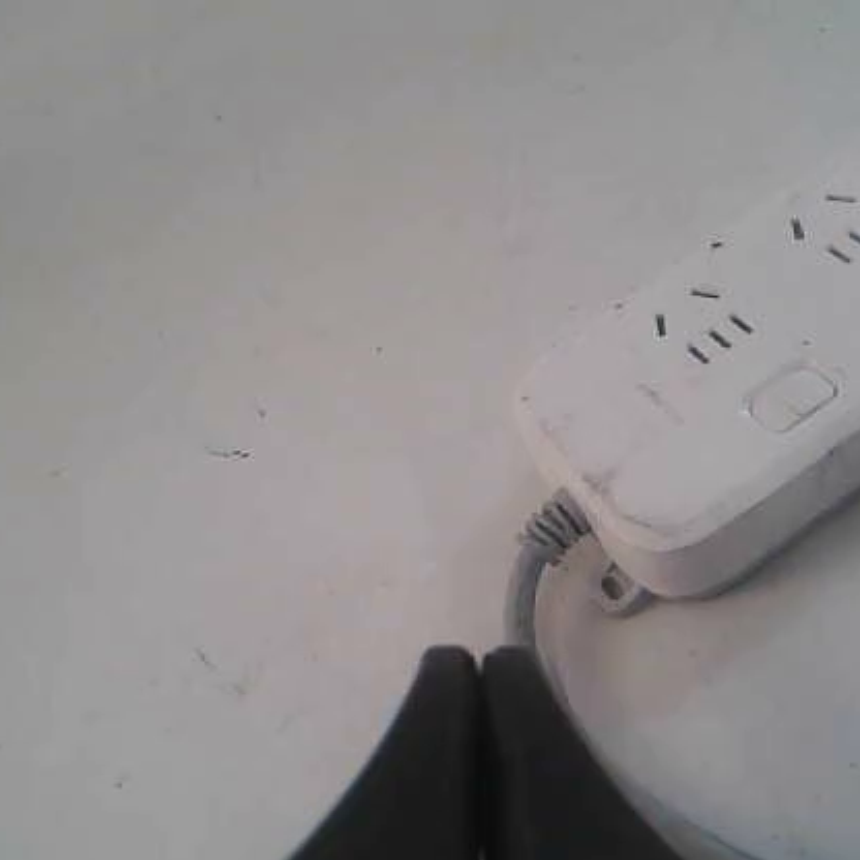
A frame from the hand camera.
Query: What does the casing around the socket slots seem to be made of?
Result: Hard plastic
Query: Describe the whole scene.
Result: A pale, off-white surface with small dark marks and scuffs fills most of the view. On the right is a white power strip, partly cut off by the edge of the photo, with a grey cord curving down from its end. Two dark gripper fingers reach in from the bottom, close together.
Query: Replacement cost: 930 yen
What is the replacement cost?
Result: The replacement cost is 930 yen.
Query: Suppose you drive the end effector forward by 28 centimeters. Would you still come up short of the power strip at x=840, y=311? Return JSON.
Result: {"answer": false}
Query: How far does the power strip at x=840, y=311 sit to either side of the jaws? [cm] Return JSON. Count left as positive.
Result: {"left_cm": -8}
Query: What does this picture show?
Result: A white power strip with a grey cord lies on a scuffed, pale surface, with the dark tips of a gripper in the foreground.
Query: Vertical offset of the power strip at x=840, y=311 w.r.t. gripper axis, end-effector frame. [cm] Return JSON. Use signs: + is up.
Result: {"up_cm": 2}
